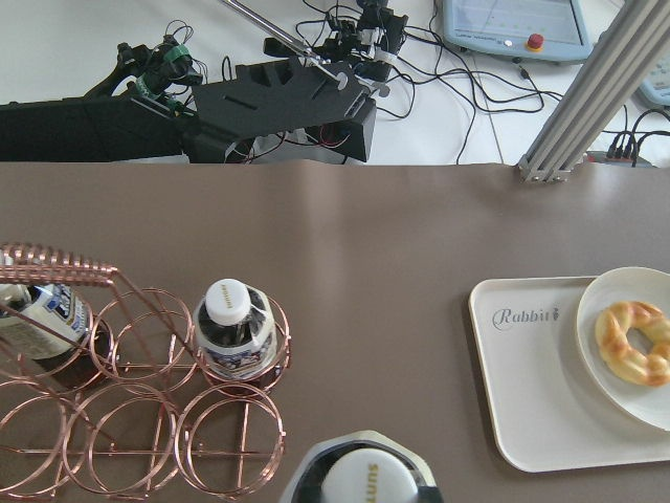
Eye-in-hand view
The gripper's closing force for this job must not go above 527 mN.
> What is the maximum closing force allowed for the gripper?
527 mN
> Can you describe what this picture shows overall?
A brown table holds a copper-coloured wire rack with bottles in it on the left and a pale tray with a plate and a ring-shaped bread on the right. Another white-capped bottle is close to the camera at the bottom edge. Beyond the table are black robotic equipment, tangled cables and a metal post.
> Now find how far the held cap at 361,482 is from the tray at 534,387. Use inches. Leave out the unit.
18.1
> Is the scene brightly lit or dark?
Brightly lit
